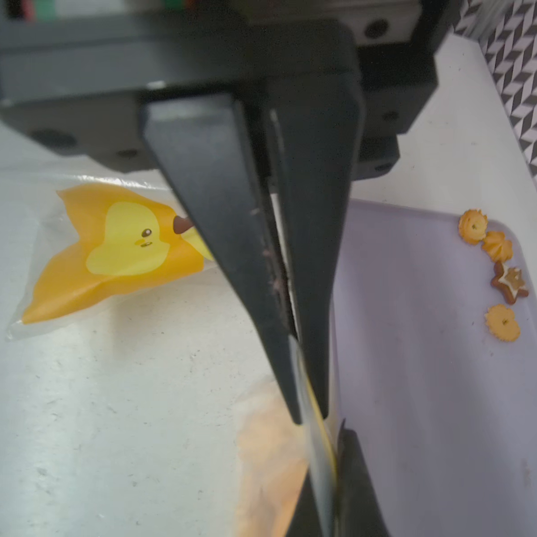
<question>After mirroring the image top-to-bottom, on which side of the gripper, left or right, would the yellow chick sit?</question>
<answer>left</answer>
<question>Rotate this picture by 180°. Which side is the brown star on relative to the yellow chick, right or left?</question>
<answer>left</answer>
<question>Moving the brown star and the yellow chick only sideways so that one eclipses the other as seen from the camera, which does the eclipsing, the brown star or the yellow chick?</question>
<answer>the yellow chick</answer>
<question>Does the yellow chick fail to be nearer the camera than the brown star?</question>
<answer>no</answer>
